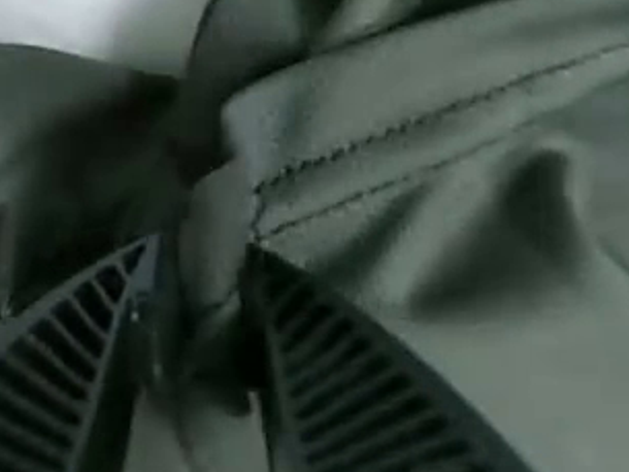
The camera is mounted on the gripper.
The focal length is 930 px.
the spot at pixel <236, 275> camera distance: 0.130m
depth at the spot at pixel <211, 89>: 0.148m
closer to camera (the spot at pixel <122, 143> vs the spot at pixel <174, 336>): the spot at pixel <174, 336>
